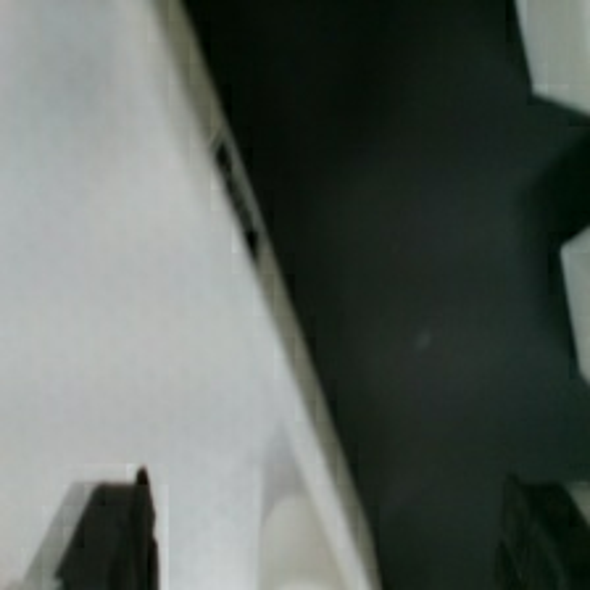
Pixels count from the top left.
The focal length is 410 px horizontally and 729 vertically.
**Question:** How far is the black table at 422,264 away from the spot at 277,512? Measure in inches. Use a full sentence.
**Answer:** From the black table at 422,264 to the spot at 277,512 it is 3.0 inches.

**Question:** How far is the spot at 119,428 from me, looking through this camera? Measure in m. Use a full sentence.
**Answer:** In this image, the depth of the spot at 119,428 is roughly 0.152 meters.

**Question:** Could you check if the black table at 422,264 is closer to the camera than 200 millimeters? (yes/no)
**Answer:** Yes

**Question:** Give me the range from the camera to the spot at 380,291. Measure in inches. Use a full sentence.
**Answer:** The distance from the camera to the spot at 380,291 is 5.7 inches.

